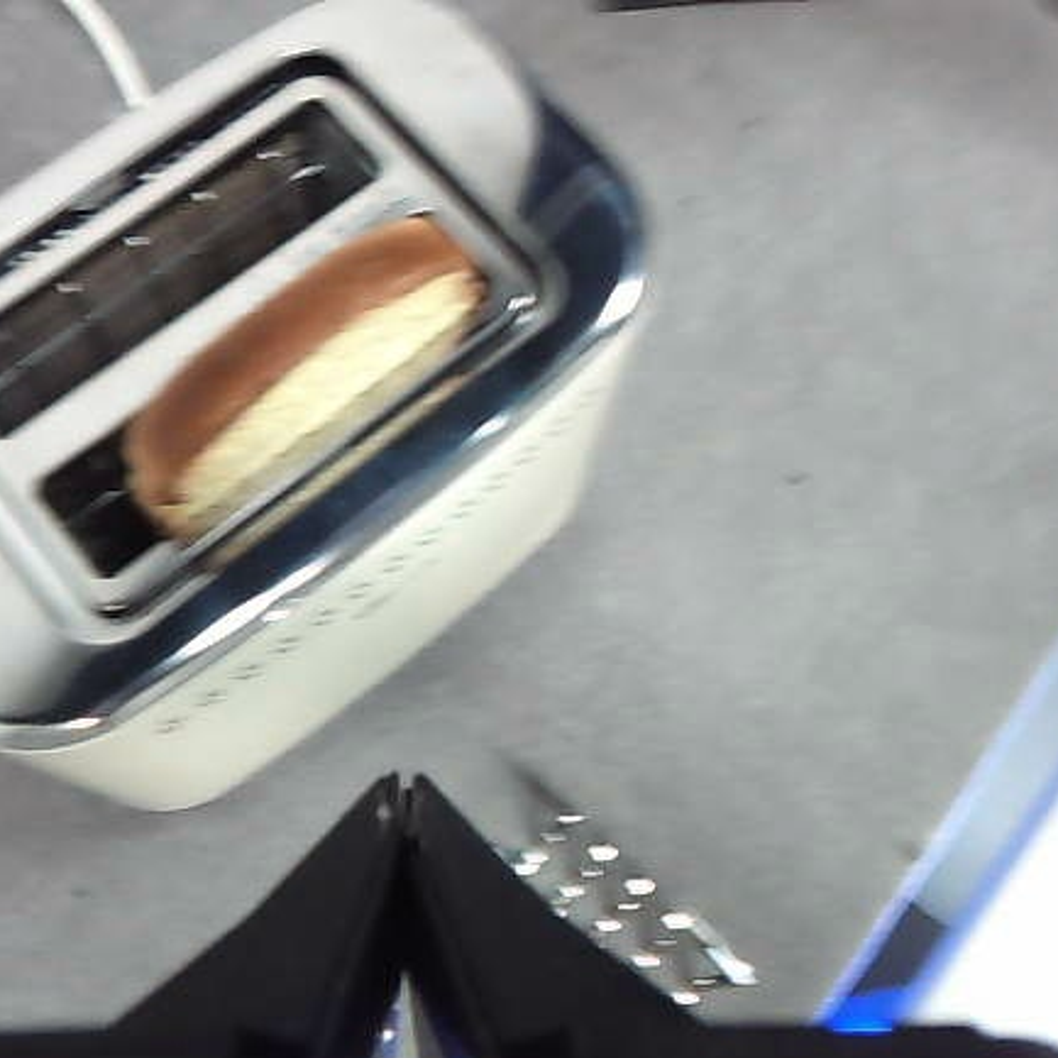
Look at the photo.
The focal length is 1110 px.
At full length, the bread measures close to eleven centimetres.
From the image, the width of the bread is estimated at four centimetres.
